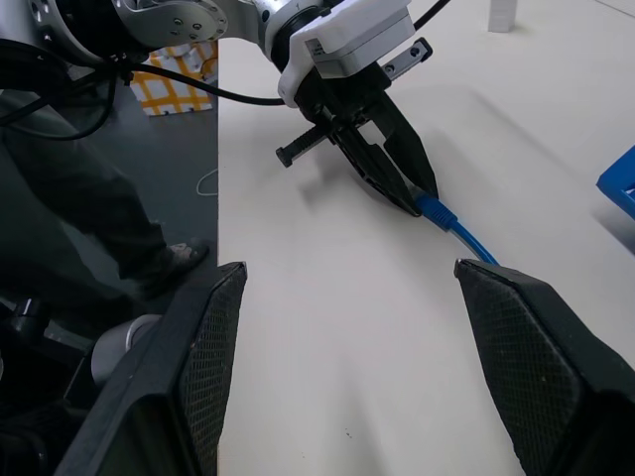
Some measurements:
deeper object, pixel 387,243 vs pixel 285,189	pixel 285,189
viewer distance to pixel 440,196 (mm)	273
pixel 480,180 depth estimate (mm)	276
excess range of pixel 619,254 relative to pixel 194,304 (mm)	149
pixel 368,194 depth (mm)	289
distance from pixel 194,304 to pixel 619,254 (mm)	248
